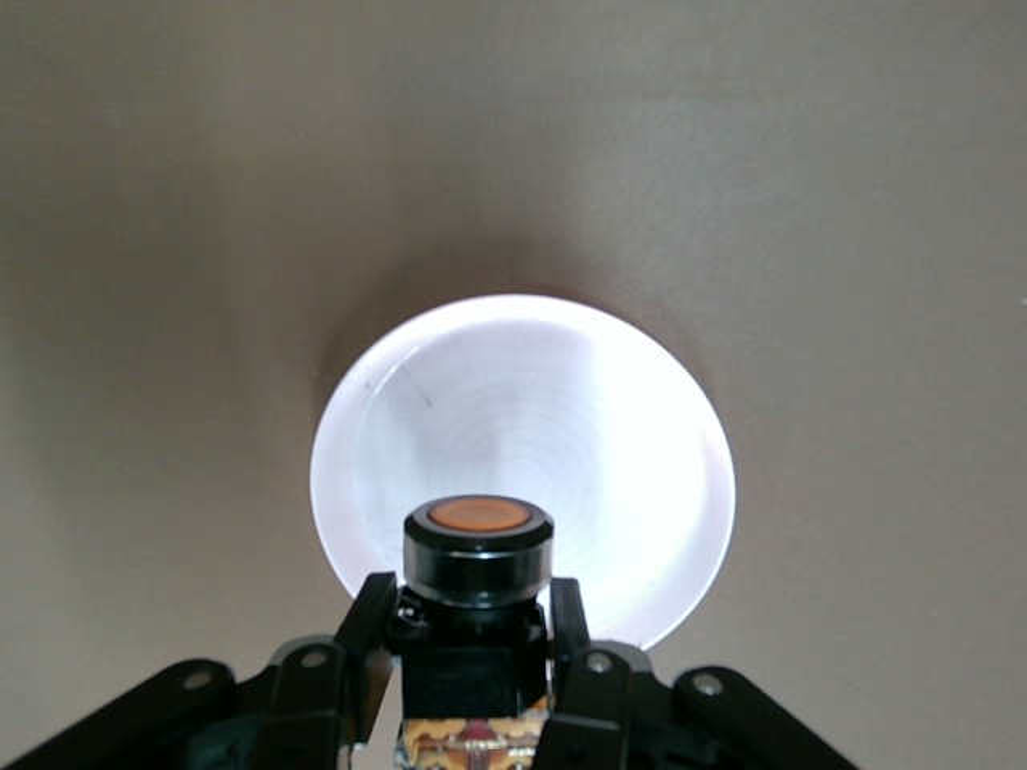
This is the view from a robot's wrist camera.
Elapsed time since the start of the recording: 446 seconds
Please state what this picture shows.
A black gripper holds an object with a round orange top in front of a round white dish on a plain greyish-brown surface.
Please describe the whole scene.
A round white dish rests on a plain greyish-brown surface and is brightly lit on its right side. In the foreground, the black jaws of a gripper hold a dark object topped with an orange disc, which partly covers the dish. Soft shadows fall across the surface on the left and above the dish.
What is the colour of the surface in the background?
Greyish brown
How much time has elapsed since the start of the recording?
446 seconds
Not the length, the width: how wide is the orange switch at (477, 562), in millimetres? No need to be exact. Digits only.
35
